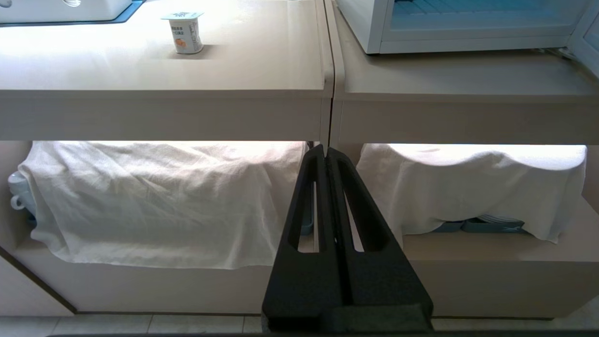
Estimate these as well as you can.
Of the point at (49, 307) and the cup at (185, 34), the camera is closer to the cup at (185, 34).
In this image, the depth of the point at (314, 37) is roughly 619 mm.
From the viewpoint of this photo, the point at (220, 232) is 819 mm away.
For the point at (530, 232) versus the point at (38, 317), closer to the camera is the point at (530, 232).
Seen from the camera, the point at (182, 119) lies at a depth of 512 mm.
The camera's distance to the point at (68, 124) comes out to 520 mm.
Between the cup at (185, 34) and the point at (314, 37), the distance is 241 mm.
